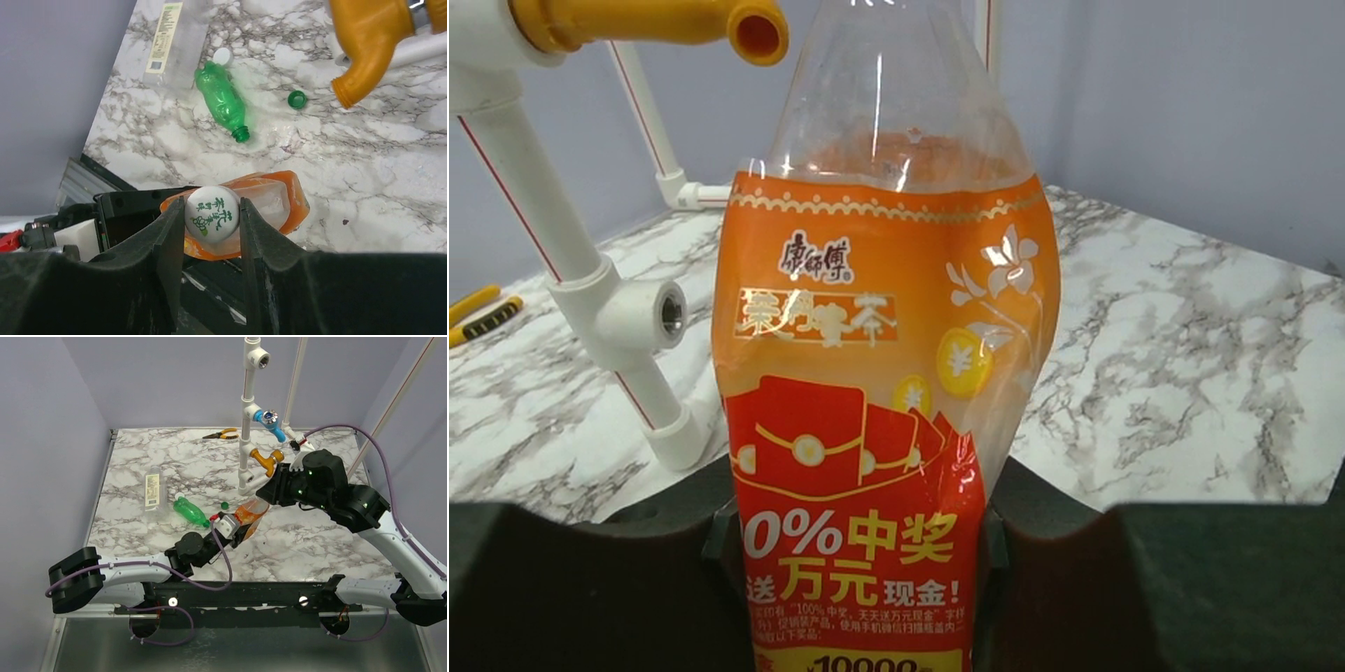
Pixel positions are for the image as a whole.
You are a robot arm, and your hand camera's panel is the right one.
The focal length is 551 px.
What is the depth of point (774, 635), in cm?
7.9
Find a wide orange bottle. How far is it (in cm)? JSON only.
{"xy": [869, 392], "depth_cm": 7.3}
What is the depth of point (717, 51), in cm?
66.0
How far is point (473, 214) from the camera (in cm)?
54.8
